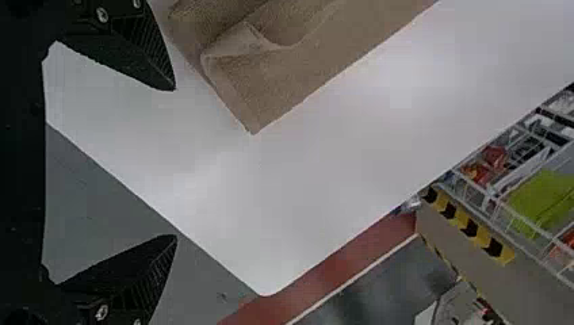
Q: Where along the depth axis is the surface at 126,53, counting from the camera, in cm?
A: 15 centimetres.
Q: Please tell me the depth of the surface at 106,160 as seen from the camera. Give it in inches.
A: 11 inches.
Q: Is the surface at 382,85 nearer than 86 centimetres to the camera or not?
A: Yes.
